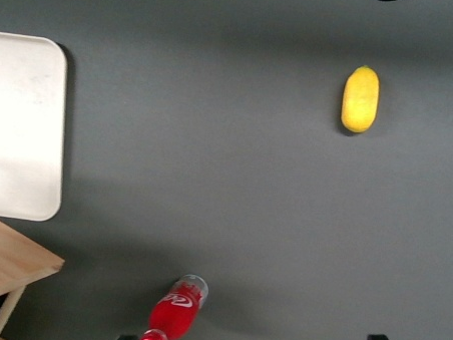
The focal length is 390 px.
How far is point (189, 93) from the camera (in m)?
0.56
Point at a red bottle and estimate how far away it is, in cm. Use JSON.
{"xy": [173, 314], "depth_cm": 47.8}
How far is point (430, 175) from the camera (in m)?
0.58
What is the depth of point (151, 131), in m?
0.57
